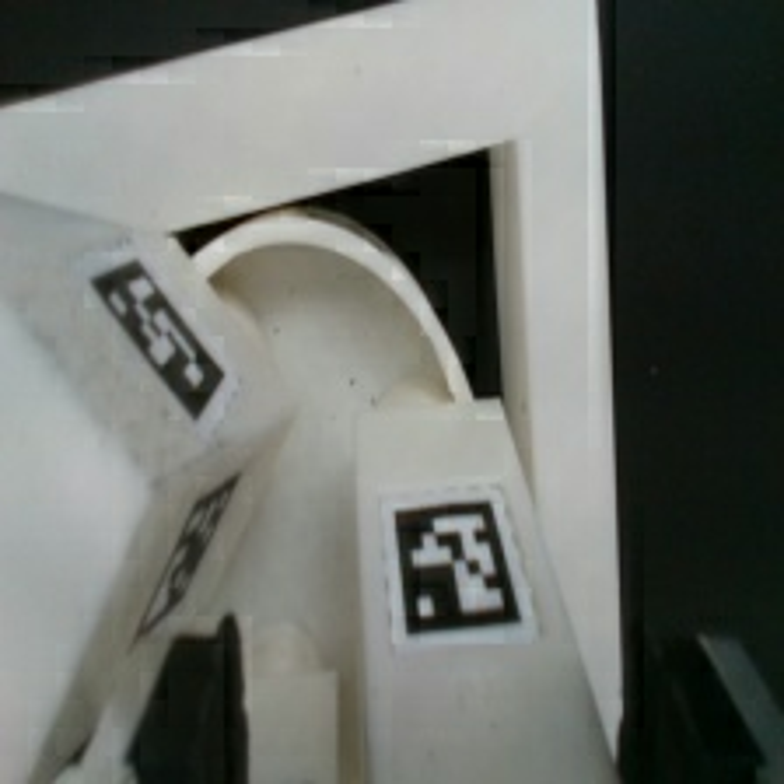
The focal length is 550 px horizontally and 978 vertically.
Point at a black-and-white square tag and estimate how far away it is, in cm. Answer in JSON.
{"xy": [453, 558], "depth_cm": 10.2}
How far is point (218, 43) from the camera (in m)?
0.149
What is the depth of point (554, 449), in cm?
13.8
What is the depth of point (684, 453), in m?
0.173
